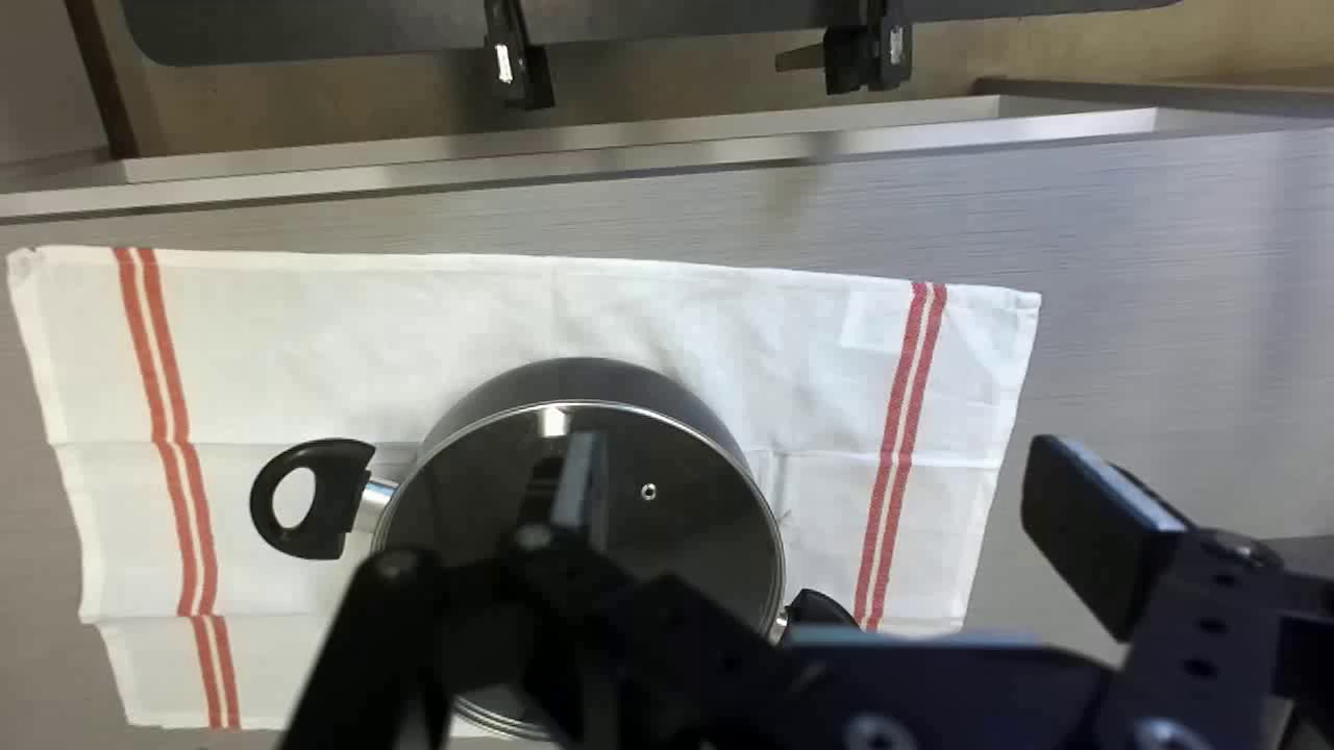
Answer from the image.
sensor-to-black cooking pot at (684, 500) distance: 43.4 centimeters
